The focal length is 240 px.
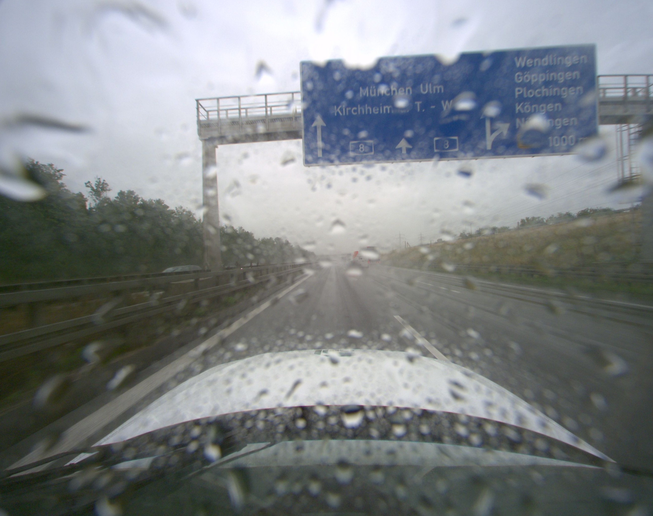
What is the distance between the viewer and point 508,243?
26994mm

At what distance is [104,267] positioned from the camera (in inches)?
1225

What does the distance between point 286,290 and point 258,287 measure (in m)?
1.48

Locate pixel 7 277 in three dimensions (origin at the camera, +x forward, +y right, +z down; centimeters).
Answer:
(2171, -2877, 183)

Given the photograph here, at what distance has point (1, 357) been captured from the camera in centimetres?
283

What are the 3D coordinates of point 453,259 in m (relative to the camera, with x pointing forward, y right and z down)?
(33.42, 16.70, 0.40)

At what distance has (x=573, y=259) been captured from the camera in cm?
1681

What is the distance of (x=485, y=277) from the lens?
1982 cm

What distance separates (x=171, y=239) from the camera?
147 ft

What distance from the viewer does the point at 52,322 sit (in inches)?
162

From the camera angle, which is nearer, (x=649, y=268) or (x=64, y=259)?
(x=649, y=268)

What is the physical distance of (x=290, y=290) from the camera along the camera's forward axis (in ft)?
38.8

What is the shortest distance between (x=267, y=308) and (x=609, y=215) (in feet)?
85.9

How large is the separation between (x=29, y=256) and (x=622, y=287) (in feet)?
143

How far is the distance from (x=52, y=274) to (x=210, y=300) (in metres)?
28.5

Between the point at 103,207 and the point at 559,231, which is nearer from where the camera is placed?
the point at 559,231

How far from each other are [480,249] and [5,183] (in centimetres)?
5235

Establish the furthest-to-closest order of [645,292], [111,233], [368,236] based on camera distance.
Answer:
[368,236] → [111,233] → [645,292]

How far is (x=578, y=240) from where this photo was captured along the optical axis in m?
18.5

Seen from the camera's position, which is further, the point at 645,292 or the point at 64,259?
the point at 64,259

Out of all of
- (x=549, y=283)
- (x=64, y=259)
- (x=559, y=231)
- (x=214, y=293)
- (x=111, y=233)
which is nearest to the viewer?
(x=214, y=293)

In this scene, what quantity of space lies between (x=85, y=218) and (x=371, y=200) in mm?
34412

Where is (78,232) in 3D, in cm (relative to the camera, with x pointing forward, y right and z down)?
(2746, -2834, -268)
